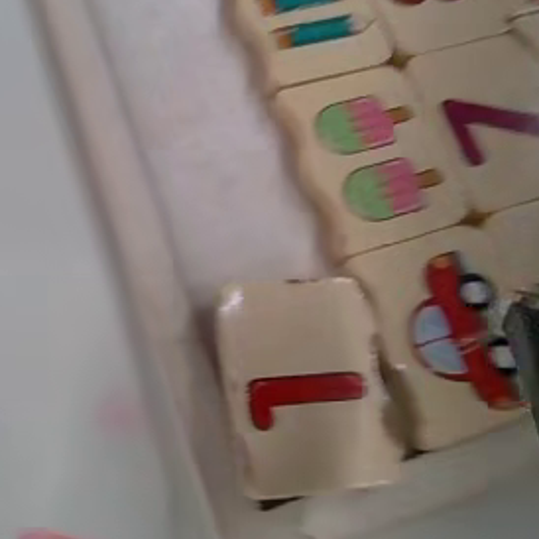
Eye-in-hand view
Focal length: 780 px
distance from camera to the tile @ (301, 382): 13.1 centimetres
the tile @ (301, 382) width, estimated: 2.7 centimetres
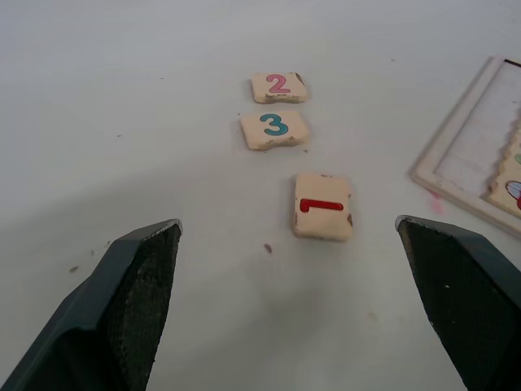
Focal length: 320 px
distance from camera to the tile @ (322, 215): 15.4 centimetres
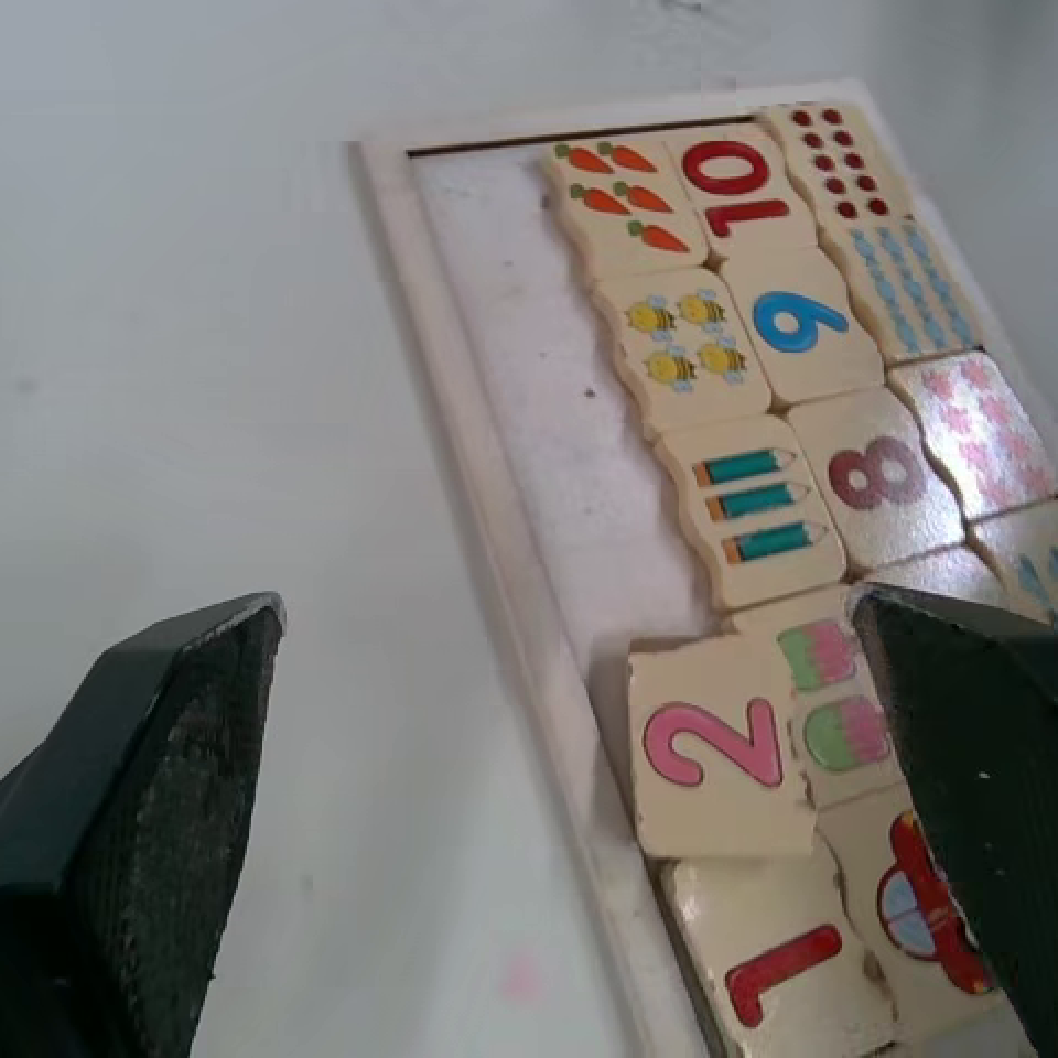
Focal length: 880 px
distance from camera to the puzzle board: 15.8 centimetres
